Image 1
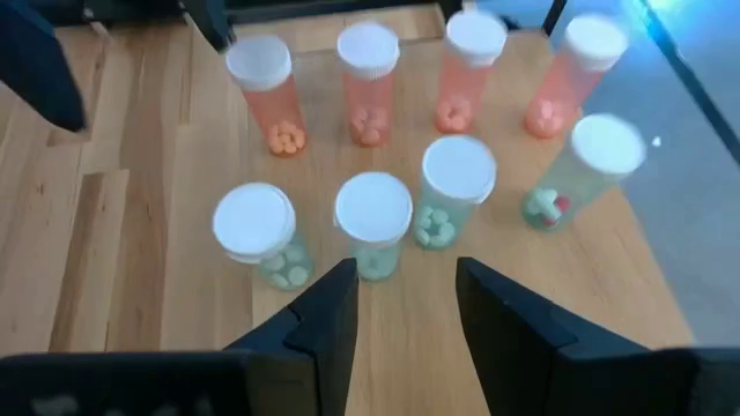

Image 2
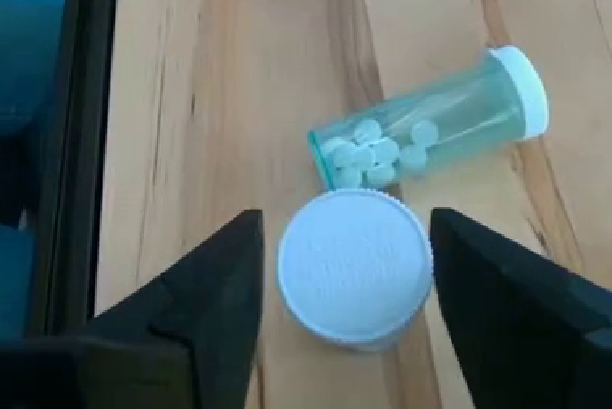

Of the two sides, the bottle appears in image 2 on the right.
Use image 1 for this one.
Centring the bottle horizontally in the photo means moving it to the right.
